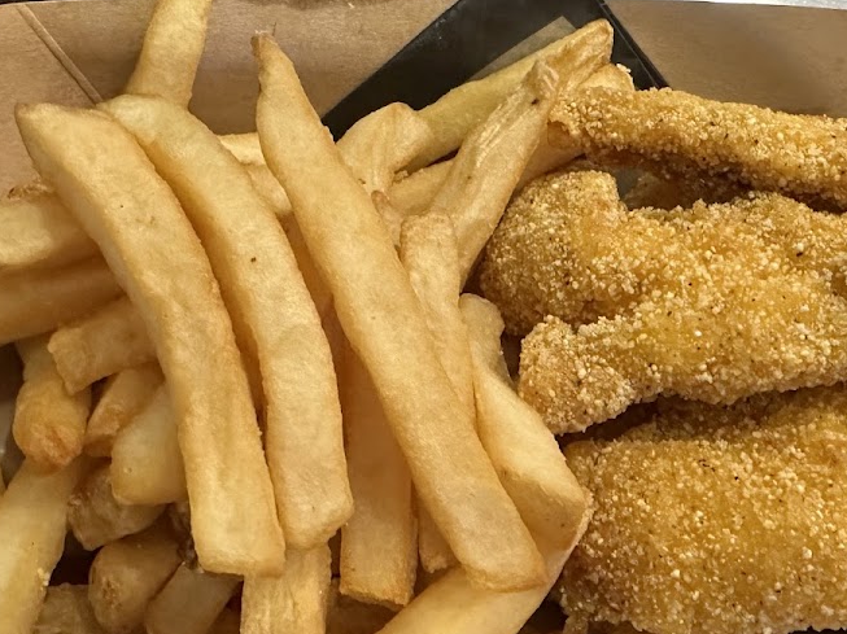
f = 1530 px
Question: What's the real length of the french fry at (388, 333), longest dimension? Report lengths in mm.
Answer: 98 millimeters

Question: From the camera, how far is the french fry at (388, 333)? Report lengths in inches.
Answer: 9.7 inches

